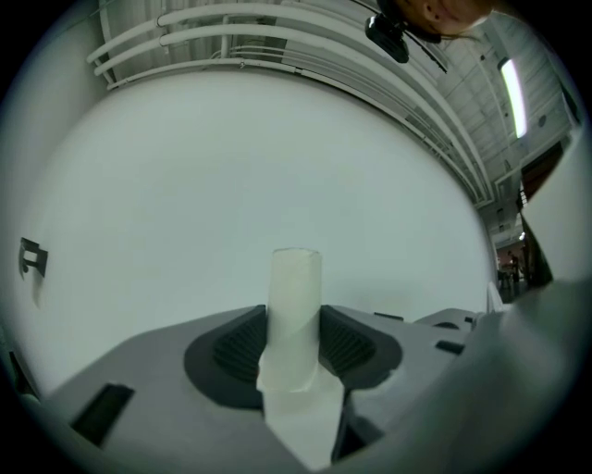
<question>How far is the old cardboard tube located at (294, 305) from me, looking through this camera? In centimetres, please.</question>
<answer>10.1 cm</answer>
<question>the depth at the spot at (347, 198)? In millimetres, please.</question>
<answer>395 mm</answer>
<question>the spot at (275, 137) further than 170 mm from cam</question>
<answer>Yep</answer>
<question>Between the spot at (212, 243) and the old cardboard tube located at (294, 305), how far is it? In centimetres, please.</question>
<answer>23.4 cm</answer>
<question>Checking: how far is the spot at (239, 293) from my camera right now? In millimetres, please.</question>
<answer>243 mm</answer>
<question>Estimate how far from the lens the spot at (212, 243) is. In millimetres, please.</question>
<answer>258 mm</answer>
